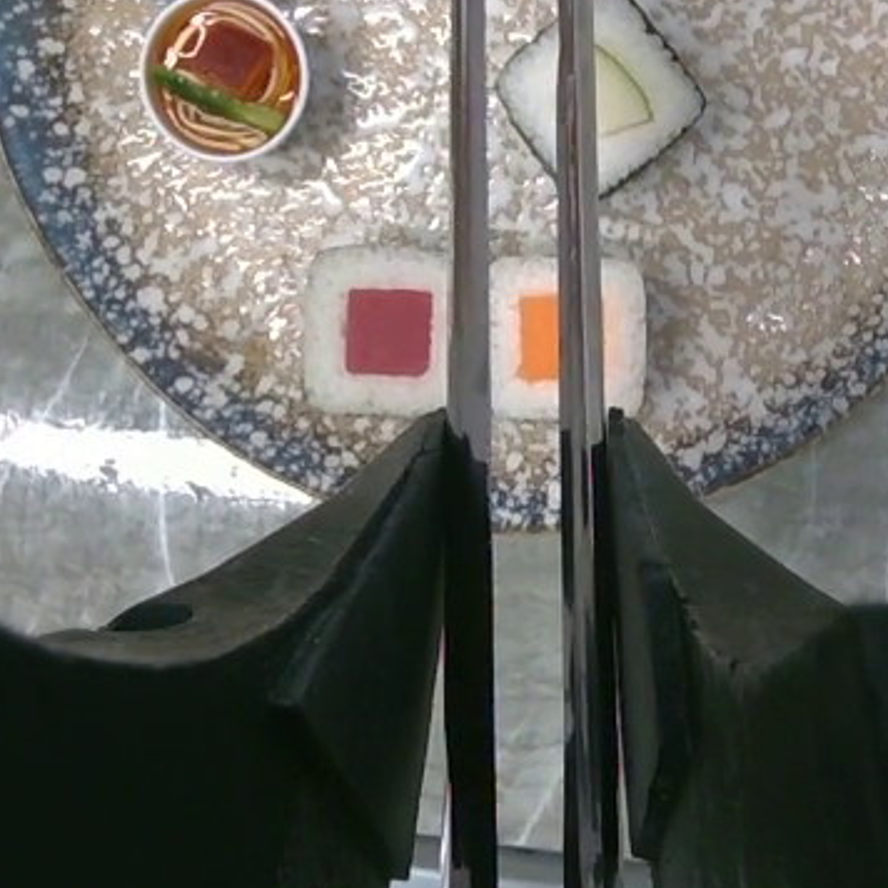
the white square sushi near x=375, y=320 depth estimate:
23.8cm
